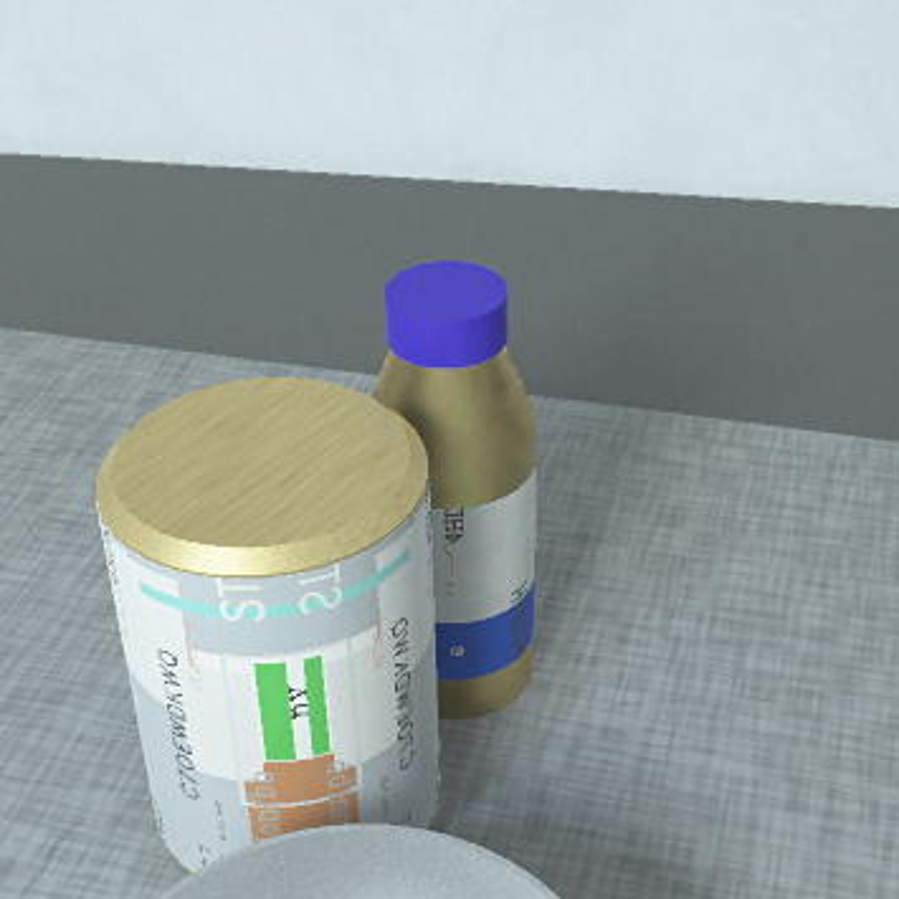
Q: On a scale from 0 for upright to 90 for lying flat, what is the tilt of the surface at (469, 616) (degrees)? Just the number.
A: 0
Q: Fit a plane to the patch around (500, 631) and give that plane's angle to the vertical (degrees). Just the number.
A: 0
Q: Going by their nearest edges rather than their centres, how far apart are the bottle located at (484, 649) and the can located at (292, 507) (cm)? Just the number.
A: 0.6
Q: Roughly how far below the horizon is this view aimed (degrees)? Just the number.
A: 35
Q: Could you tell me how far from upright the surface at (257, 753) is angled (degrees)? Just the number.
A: 0
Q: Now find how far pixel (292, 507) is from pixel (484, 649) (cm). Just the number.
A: 10.7
